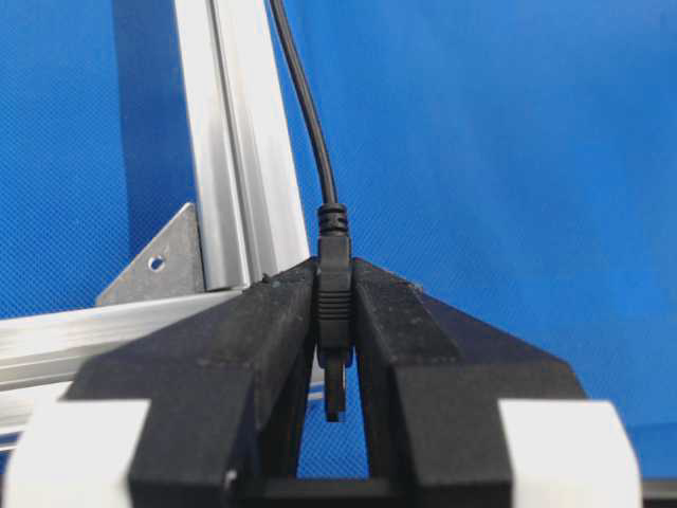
Query: How far does the spot at [647, 125] lie from the point of view of this shot (mm)? Just the number.
Result: 268
Query: the camera and the plug at [335, 307] less than 100 mm apart? Reply YES or NO.
Result: NO
Query: Compute the norm of the vector from the plug at [335, 307] to the spot at [436, 55]. [mm] Just the number.
Result: 162
